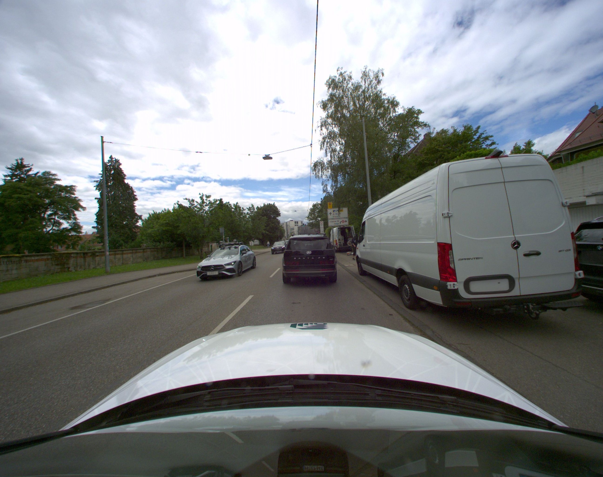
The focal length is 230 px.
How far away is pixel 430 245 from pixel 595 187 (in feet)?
27.0

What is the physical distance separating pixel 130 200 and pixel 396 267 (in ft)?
187

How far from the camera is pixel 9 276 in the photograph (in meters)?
11.5

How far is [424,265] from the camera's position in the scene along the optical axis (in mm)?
3860

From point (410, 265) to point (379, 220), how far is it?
84.3 inches

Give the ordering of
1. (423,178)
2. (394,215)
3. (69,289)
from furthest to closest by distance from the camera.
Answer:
(69,289), (394,215), (423,178)

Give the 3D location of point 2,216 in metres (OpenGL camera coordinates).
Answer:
(-44.51, 2.93, -33.08)

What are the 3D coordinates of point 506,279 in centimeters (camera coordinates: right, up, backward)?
(292, -60, -327)

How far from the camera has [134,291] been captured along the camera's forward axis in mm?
8608

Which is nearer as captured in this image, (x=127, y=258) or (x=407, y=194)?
(x=407, y=194)

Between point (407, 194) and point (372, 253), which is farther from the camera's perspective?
point (372, 253)

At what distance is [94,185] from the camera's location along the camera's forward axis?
142ft

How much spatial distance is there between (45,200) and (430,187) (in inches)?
2335

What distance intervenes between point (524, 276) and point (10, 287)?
16758 millimetres

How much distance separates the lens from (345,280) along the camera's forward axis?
8286 mm

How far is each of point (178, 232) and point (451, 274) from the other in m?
25.1

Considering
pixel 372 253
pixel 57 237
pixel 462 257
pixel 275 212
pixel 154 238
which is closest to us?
pixel 462 257

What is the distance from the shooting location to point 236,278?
9.54 m

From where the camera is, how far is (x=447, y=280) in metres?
3.36

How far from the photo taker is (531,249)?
10.7ft

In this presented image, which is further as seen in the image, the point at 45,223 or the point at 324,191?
the point at 45,223

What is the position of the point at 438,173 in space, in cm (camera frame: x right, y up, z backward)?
(207, 98, -352)

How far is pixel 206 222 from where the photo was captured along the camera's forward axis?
21256mm
